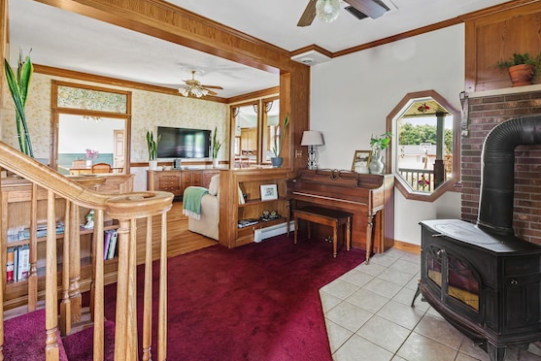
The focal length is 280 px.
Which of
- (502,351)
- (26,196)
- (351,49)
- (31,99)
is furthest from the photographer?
(31,99)

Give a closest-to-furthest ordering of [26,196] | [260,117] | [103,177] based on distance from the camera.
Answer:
[26,196]
[103,177]
[260,117]

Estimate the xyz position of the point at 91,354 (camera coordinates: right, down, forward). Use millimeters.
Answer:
(-814, 792, 1259)

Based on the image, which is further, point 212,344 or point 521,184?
point 521,184

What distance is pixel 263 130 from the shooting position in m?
6.86

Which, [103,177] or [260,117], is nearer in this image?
[103,177]

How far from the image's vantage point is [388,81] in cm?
368

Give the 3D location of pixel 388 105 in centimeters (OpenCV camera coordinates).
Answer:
(150, -96, 370)

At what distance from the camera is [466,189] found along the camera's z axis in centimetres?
292

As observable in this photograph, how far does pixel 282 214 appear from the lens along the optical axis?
4.46 meters

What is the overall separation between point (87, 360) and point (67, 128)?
30.0ft

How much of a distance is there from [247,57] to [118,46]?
202 centimetres

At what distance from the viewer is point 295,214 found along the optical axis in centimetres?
381

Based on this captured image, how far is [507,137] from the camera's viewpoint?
2.17 m

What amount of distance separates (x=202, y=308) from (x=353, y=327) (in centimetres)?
114

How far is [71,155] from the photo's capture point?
8.53m

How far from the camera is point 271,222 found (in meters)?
4.16

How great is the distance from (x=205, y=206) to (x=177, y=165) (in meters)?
3.40

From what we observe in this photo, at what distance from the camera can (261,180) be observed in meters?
4.23

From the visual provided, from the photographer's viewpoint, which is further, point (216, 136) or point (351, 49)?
point (216, 136)

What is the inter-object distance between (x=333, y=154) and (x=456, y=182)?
1586 mm

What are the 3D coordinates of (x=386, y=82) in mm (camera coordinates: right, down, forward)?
(1475, -1254, 3708)

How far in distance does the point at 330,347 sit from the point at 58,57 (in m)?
5.76
